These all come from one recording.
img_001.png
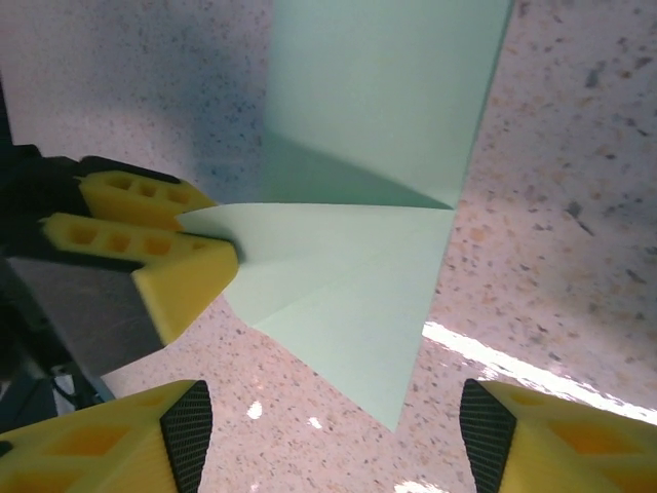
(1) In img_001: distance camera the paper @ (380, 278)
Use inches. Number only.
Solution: 6.0
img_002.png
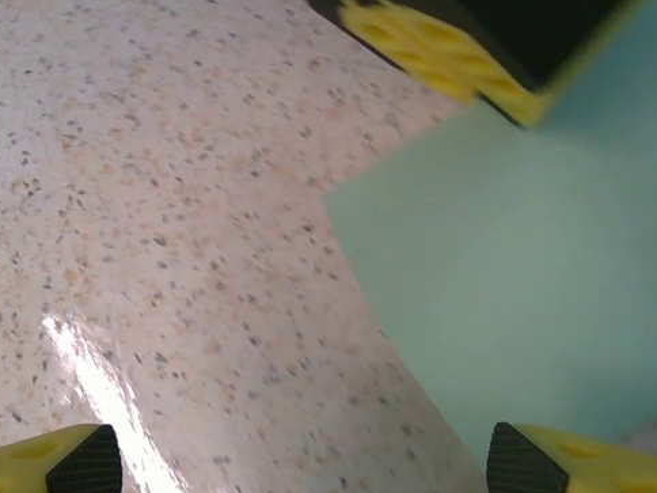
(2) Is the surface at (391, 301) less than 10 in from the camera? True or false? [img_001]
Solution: true
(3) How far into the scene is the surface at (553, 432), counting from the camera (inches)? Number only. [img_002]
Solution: 3.4
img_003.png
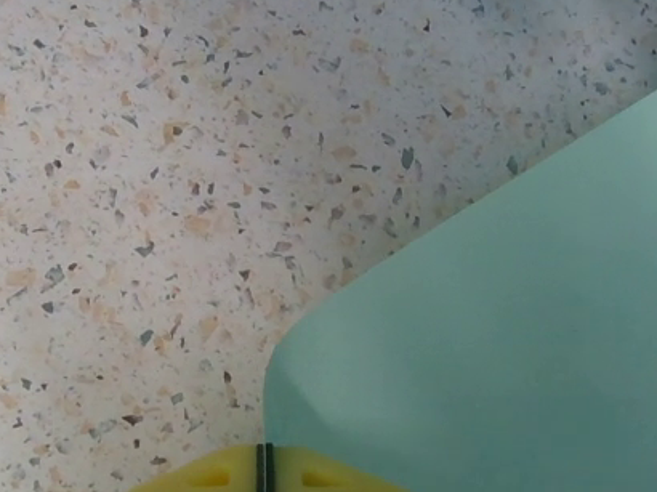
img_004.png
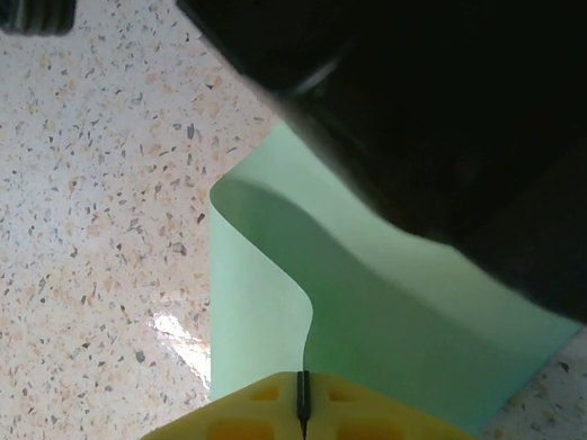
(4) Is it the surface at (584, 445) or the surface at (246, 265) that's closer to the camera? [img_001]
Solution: surface at (584, 445)
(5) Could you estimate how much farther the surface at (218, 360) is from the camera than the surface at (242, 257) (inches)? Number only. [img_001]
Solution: 3.7
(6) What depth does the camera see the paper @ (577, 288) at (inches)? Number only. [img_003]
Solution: 5.0
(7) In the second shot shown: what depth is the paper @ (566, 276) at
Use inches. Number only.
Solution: 6.1
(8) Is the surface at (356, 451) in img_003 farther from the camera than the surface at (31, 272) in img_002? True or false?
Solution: false
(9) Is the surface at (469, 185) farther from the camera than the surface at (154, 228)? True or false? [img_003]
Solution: true
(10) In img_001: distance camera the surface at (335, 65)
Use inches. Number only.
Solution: 5.8
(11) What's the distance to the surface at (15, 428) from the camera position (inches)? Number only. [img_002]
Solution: 6.3
